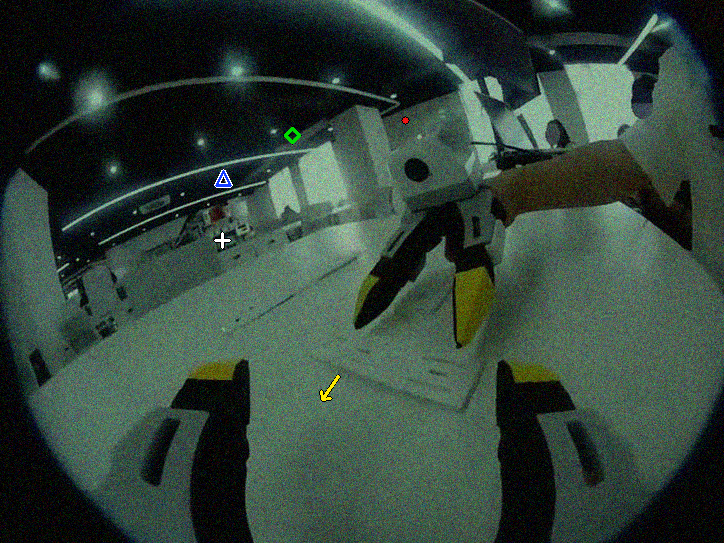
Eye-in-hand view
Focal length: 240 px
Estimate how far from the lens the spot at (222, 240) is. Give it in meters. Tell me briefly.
Approximately 4.52 meters.

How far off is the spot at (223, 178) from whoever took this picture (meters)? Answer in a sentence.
Its depth is about 4.81 meters.

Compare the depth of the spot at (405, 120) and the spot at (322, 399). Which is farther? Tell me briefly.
Farther: the spot at (405, 120)

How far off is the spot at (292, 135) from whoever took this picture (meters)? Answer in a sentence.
The depth is 4.38 meters.

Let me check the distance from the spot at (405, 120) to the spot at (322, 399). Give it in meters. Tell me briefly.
Roughly 5.59 meters in a straight line.

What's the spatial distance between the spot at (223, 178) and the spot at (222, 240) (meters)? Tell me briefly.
1.65 meters

